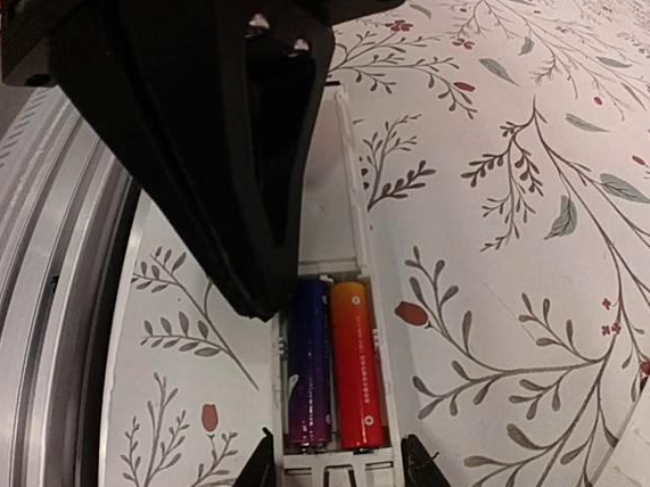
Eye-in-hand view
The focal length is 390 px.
* **sideways offset of the red-orange battery seen at (354,361) from fingertips (m; count right as positive):** 0.003
* **left/right shift for the purple battery seen at (309,387) (m; positive means right):** -0.007
* **the red-orange battery seen at (354,361) up/down from approach axis (gripper frame) (m; count down as positive):** -0.026
* **Tool tip up/down in camera frame to the purple battery seen at (309,387):** up
